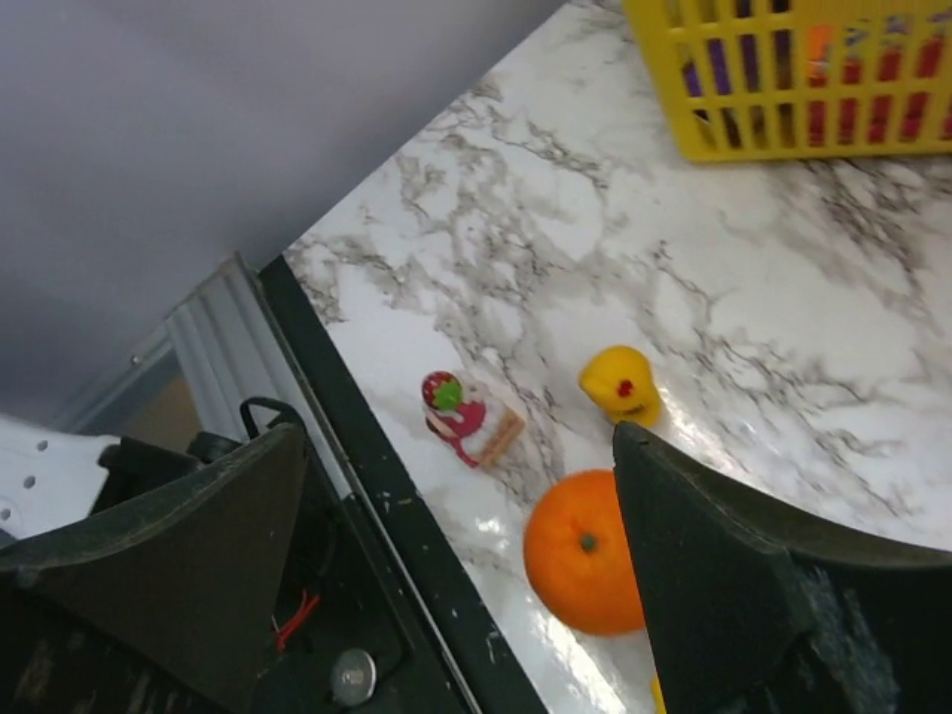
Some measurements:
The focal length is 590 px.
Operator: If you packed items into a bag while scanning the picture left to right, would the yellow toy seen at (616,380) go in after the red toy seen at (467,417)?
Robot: yes
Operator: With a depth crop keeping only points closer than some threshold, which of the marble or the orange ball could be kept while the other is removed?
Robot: the orange ball
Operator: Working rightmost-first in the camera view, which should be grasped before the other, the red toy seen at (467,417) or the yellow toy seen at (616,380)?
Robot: the yellow toy
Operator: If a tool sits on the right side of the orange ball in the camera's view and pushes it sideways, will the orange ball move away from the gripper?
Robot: no
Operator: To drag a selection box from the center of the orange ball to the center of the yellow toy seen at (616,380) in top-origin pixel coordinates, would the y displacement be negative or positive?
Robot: negative
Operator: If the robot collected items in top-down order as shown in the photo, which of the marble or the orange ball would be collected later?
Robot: the orange ball
